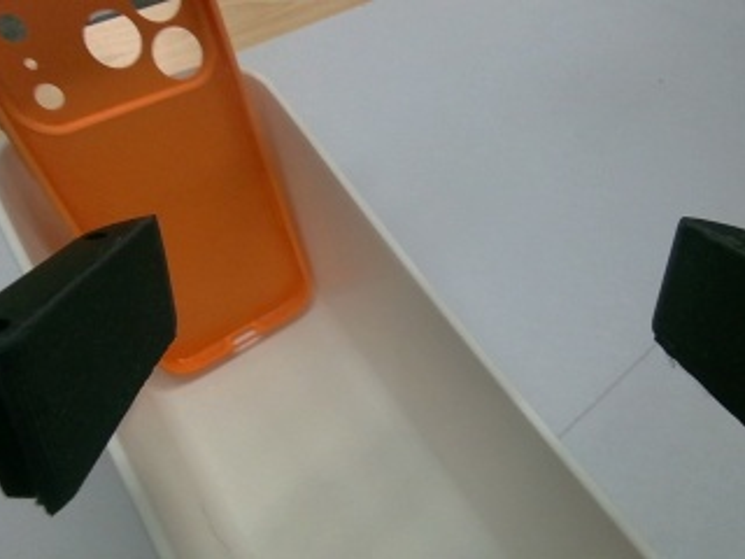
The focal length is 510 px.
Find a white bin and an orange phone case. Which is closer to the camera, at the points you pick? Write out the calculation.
White bin: at (378, 466), depth ≈ 21.3 cm
Orange phone case: at (168, 175), depth ≈ 18.5 cm
Depths: 18.5 < 21.3
Answer: orange phone case
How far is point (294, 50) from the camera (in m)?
0.33
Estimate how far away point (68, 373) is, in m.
0.07
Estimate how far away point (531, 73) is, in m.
0.35
